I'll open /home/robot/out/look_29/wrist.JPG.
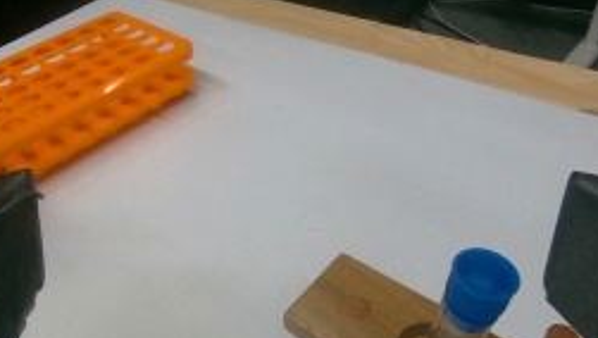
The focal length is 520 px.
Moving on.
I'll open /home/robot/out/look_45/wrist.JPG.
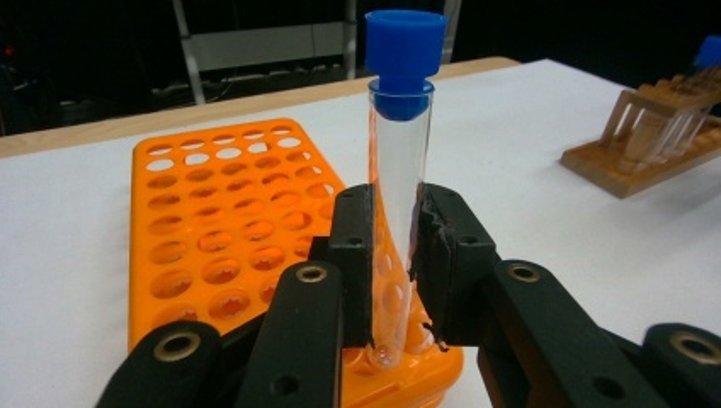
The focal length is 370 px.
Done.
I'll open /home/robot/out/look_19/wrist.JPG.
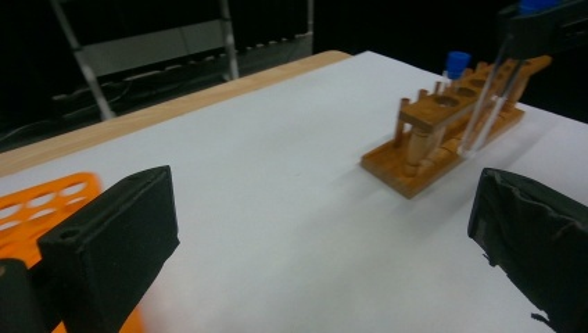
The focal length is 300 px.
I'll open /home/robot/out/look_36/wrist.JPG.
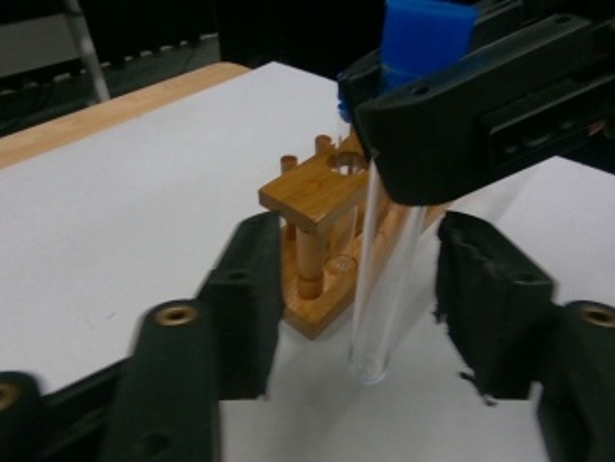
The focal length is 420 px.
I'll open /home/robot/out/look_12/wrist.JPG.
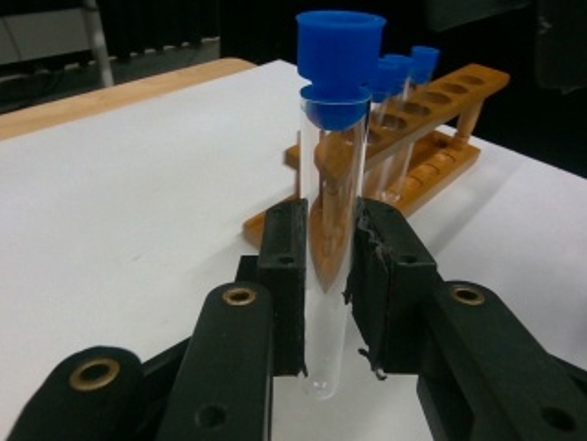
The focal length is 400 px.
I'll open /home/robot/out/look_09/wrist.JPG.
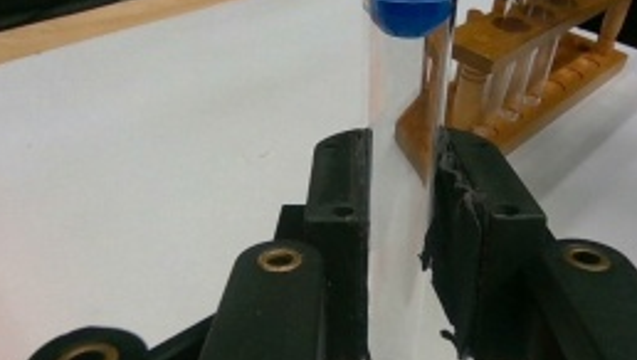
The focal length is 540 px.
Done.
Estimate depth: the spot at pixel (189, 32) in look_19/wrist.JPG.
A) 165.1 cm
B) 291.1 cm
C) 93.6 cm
A
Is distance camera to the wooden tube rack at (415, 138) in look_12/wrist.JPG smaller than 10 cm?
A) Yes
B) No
B
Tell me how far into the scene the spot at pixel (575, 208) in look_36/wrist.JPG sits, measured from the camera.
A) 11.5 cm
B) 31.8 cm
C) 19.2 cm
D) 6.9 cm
B
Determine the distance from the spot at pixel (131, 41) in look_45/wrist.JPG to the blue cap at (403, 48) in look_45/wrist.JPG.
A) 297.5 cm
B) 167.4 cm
B
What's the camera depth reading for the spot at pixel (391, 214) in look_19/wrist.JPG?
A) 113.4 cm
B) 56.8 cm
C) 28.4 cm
C
